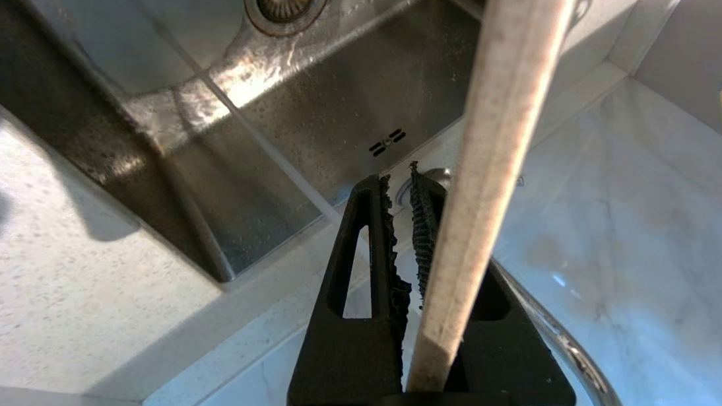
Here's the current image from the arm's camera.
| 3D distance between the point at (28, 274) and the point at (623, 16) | 74.3 cm. |
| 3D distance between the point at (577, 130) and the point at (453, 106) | 22.9 cm. |
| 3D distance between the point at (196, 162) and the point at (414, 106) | 28.1 cm. |
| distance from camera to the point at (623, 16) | 60.1 cm. |
